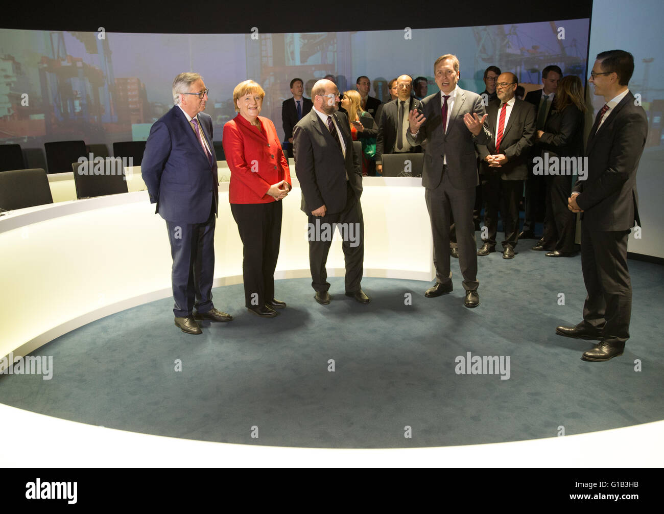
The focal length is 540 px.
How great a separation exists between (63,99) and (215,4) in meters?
2.46

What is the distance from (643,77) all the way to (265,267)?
3.82m

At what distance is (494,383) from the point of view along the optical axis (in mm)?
2906

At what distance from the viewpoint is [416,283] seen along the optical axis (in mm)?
4645

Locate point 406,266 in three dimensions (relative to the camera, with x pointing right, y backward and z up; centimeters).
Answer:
(65, -471, -9)

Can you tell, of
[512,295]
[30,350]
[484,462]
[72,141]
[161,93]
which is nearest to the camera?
[484,462]

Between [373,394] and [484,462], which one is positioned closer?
[484,462]

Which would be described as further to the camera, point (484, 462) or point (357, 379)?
point (357, 379)

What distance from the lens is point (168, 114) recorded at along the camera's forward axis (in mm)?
3422

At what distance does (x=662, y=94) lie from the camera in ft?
15.7

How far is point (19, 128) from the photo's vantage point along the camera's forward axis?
279 inches

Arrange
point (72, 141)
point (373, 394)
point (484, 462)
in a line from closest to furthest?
point (484, 462)
point (373, 394)
point (72, 141)

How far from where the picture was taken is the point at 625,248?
3033mm

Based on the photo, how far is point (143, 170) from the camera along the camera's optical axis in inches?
133

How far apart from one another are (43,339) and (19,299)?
1.20 feet

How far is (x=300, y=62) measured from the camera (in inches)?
319

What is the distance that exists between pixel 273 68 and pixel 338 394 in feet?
21.3

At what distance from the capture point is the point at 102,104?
768 centimetres

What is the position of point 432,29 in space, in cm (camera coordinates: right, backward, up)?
(143, -771, 324)

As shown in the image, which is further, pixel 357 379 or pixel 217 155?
pixel 217 155

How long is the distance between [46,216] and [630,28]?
5.14m

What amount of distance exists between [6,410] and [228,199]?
319 cm

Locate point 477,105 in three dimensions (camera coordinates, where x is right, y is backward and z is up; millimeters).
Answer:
(1038, -3863, 1082)
